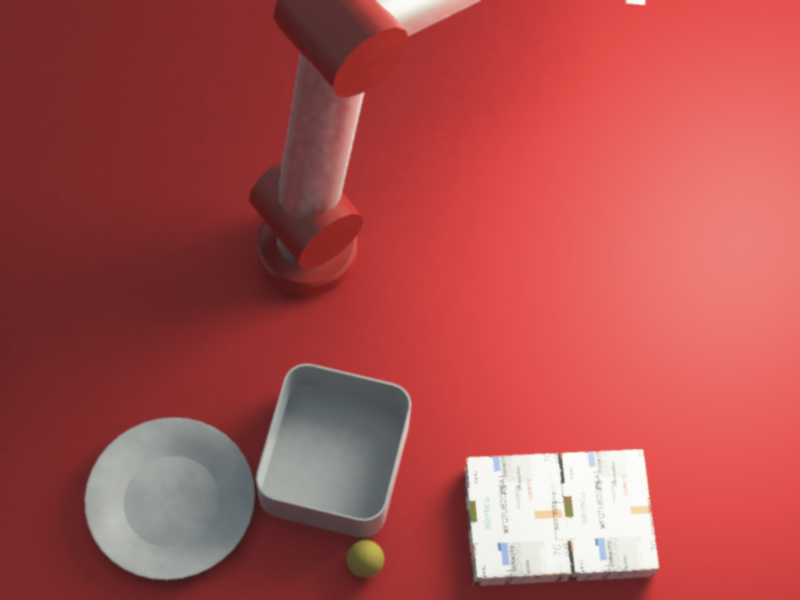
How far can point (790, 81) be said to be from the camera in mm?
2125

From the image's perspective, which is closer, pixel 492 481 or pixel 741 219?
pixel 492 481

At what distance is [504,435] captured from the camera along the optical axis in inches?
74.30

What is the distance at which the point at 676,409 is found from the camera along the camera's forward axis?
75.22 inches

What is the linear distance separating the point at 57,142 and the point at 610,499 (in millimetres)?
858

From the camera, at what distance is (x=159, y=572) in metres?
1.779

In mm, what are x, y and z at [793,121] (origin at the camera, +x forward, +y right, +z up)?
(2097, 535, 243)

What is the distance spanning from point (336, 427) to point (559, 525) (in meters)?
0.295

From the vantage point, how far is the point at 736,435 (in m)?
1.899

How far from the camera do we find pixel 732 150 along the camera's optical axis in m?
2.074

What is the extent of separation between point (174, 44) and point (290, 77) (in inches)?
6.60

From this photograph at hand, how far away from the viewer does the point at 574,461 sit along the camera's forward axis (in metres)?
1.839

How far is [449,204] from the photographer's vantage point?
2.021m

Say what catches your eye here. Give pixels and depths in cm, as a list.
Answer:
- plate [169, 498]: 183.2 cm
- ball [365, 559]: 177.1 cm

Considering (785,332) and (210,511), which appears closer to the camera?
(210,511)

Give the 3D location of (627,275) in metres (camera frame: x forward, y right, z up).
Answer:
(1.987, 0.293, 0.032)

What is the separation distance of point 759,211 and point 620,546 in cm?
51.7
